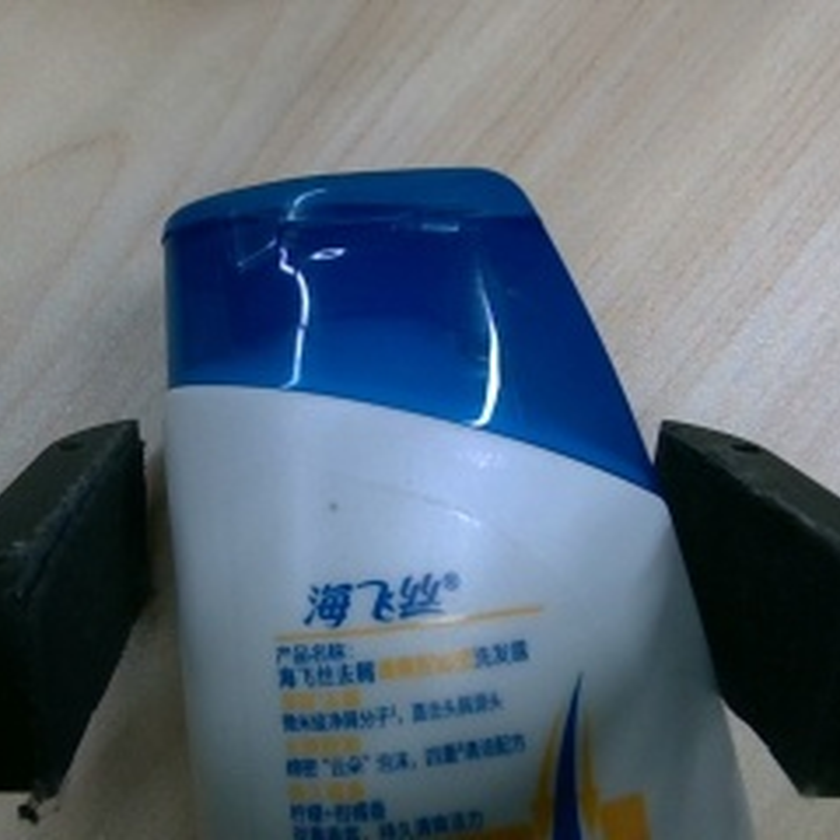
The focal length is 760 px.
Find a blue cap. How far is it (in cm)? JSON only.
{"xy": [372, 288], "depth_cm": 7.8}
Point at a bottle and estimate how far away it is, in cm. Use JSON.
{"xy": [449, 680], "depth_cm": 7.1}
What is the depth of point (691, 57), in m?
0.115
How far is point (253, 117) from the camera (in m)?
0.114
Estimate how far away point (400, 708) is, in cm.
7.1
